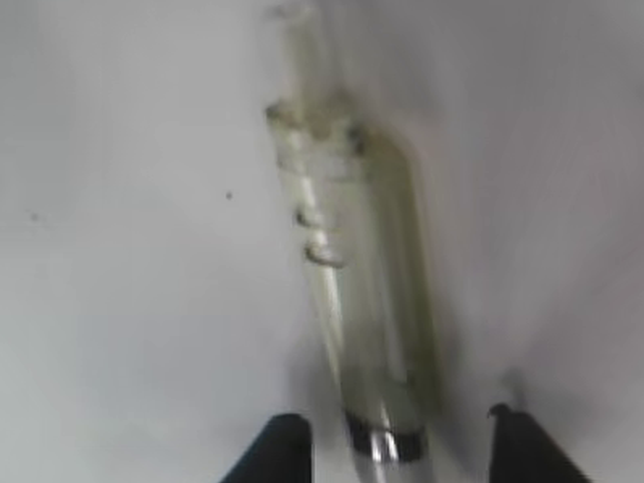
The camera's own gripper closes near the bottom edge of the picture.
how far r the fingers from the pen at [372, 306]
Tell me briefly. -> The pen at [372, 306] sits 3.1 cm from the gripper's fingertips.
